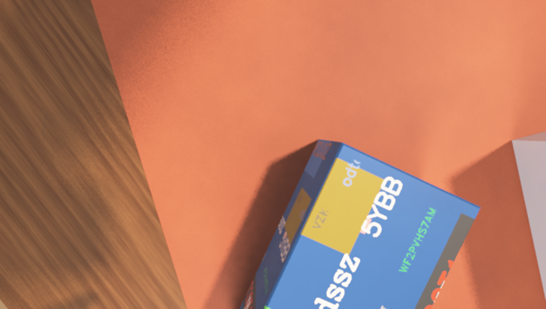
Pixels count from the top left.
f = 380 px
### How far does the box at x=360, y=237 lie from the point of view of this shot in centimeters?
14.6

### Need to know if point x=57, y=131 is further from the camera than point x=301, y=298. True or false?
True

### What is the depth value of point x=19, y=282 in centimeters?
19.8

